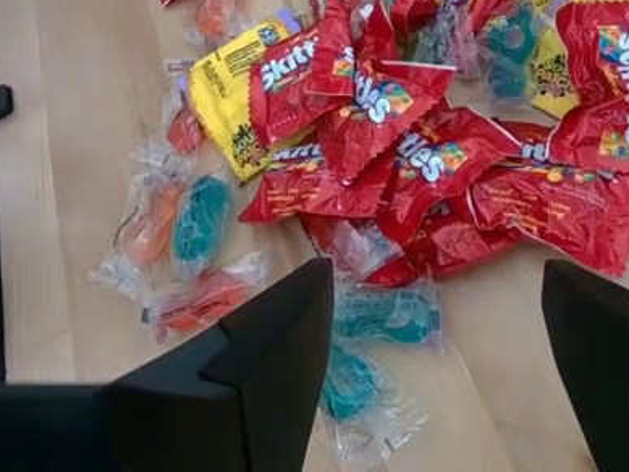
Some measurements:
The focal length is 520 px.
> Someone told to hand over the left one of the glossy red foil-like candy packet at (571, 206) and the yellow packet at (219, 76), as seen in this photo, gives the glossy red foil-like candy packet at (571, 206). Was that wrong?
yes
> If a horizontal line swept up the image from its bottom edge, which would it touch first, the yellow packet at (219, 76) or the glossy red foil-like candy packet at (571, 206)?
the glossy red foil-like candy packet
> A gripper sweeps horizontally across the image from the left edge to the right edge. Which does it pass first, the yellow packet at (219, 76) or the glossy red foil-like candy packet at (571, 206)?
the yellow packet
